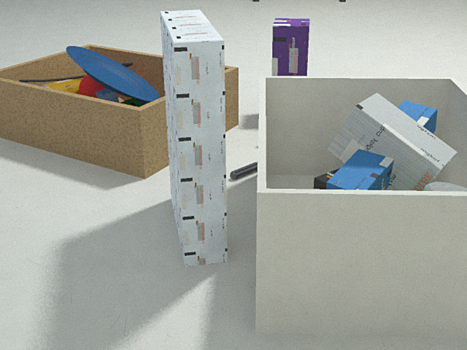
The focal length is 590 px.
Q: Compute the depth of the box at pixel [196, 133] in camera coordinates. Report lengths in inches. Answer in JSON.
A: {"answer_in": 26.5}
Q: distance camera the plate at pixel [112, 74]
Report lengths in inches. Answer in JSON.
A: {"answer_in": 45.1}
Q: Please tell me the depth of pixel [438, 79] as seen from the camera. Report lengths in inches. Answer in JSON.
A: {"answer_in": 35.4}
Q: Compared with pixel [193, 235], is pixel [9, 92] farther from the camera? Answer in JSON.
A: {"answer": true}
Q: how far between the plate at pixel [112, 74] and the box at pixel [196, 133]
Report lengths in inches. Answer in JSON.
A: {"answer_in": 21.0}
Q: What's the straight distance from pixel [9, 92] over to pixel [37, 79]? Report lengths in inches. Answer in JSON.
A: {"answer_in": 4.1}
